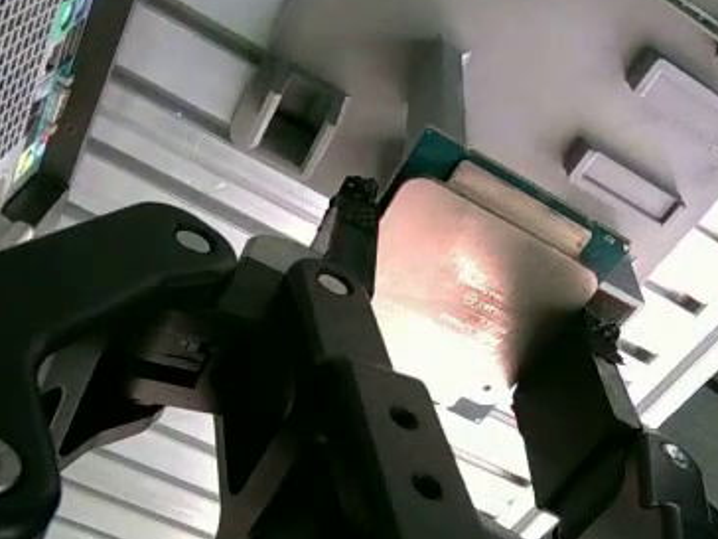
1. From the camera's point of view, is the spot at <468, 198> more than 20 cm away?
no
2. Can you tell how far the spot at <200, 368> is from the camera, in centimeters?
10.6 cm
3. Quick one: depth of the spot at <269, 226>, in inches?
16.0 in
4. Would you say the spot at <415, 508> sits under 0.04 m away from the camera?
no
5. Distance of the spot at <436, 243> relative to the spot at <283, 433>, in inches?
2.2 in
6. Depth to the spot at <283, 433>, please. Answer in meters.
0.095 m
